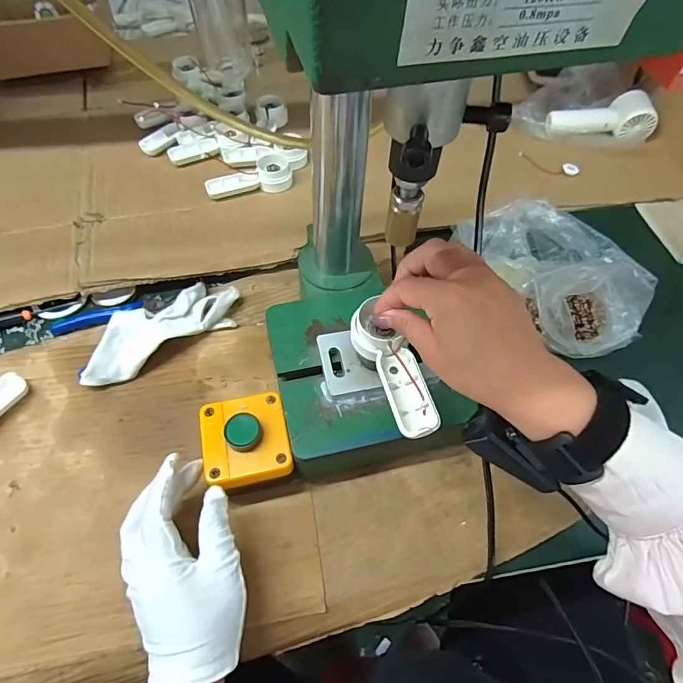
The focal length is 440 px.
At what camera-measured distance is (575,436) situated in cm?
24.6

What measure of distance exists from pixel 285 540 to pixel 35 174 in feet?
1.892

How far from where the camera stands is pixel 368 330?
331 mm

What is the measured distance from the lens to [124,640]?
0.338 m

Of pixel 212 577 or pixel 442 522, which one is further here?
pixel 442 522

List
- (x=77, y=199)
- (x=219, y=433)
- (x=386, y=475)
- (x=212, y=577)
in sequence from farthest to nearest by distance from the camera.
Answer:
(x=77, y=199) → (x=386, y=475) → (x=219, y=433) → (x=212, y=577)

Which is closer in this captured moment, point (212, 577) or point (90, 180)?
point (212, 577)

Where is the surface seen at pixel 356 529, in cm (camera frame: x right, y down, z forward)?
(1.3, 16.0, 37.0)

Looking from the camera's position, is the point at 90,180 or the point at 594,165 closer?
the point at 90,180

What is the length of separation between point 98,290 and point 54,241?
105mm

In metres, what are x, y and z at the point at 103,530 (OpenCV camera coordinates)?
(-0.200, 0.159, 0.366)

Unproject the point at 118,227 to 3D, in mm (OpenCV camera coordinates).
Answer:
(-271, -138, 527)

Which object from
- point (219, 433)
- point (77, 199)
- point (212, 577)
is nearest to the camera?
point (212, 577)

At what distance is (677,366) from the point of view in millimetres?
482

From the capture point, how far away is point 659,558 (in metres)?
0.247

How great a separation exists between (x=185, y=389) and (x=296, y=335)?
0.126 metres

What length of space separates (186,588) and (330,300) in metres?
0.263

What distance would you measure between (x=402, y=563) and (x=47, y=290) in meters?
0.448

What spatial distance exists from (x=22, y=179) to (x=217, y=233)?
0.292 metres

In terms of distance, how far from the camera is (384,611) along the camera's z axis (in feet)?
1.127

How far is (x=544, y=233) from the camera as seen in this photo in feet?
1.670

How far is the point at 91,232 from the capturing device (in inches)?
20.51

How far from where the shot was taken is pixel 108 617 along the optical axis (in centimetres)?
33.7
